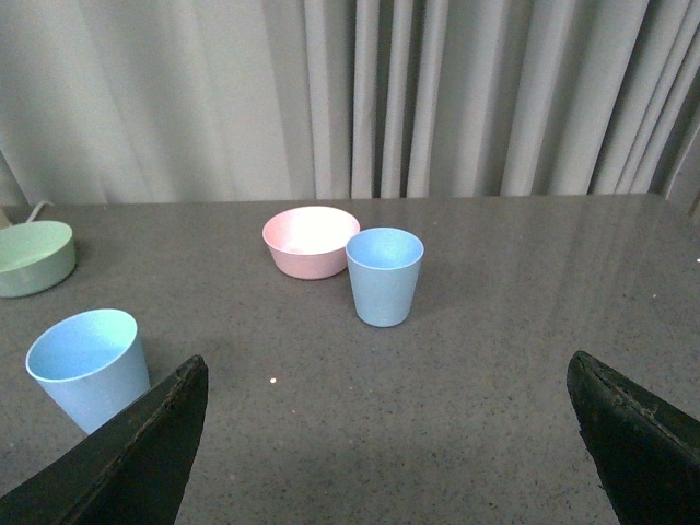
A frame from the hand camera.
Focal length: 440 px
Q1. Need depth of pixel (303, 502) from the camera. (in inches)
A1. 11.9

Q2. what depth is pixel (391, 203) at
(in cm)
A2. 70.9

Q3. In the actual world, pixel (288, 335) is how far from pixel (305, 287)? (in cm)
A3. 8.5

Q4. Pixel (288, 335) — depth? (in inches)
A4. 17.6

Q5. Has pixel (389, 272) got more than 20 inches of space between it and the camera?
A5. No

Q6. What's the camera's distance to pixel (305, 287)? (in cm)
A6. 51.8

